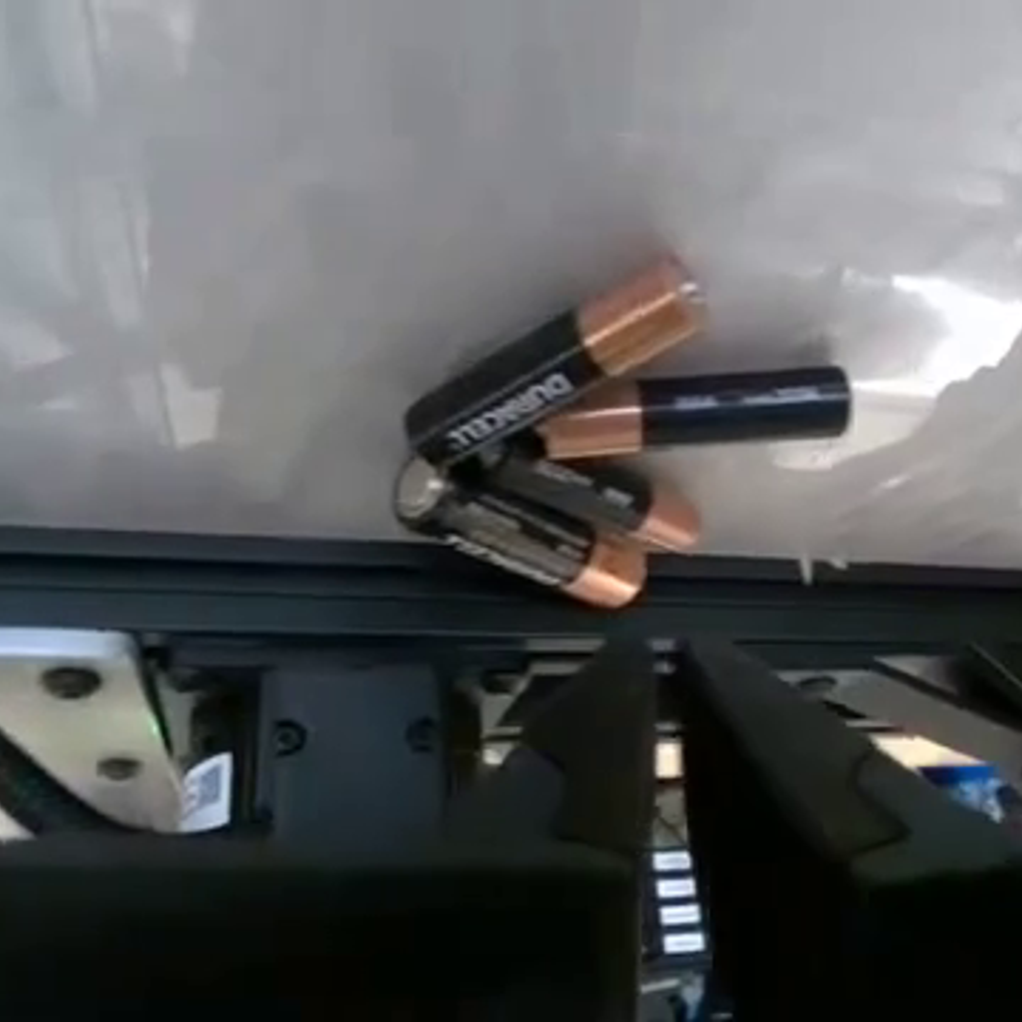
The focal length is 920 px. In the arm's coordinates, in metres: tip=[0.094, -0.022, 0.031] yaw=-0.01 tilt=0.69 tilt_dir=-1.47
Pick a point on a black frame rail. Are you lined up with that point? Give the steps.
Black frame rail: at (69, 555)
Where the gripper would land if it went straight down: (607, 425)
Gap right in the picture: about -0.089 m
Gap up in the picture: about -0.031 m
Picture right, in the arm's axes = (cos(yaw), sin(yaw)) = (cos(-0.01), sin(-0.01)) = (1.000, -0.010)
Picture up, in the arm's axes = (-sin(yaw), cos(yaw)) = (0.010, 1.000)
Move = gap right * picture right + gap up * picture up = -0.089 * (1.000, -0.010) + (-0.031) * (0.010, 1.000) = (-0.089, -0.030) m
Goal = tip + move = (0.094, -0.022) + (-0.089, -0.030) = (0.005, -0.052) m
Distance to move = sqrt((-0.089)^2 + (-0.030)^2) = 0.094 m
Lined up (within 0.02 m)? 0.094 >= 0.02, so no
